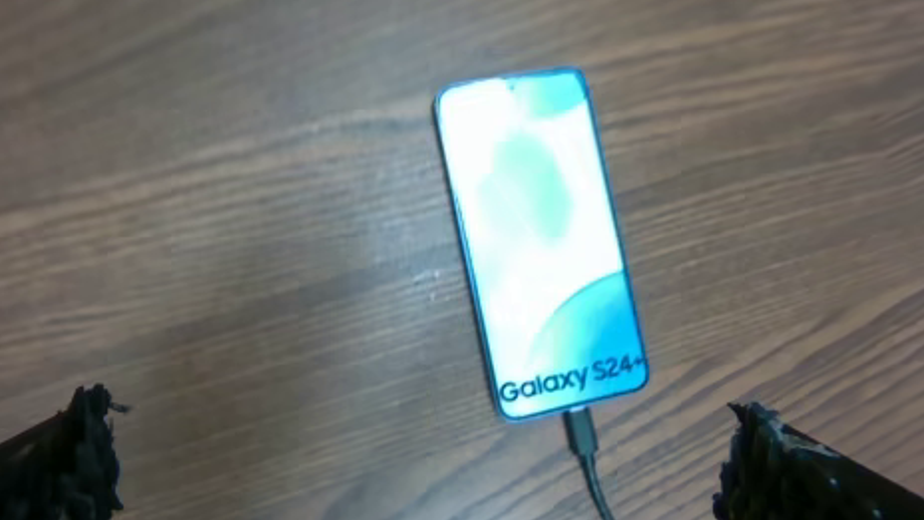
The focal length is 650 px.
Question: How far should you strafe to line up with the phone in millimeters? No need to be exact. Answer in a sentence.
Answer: The lateral offset of the phone from the gripper fingertips is 54 mm right.

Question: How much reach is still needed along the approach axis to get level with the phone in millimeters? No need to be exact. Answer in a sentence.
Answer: Moving straight along its axis, the tool tip reaches the level of the phone after 196 mm.

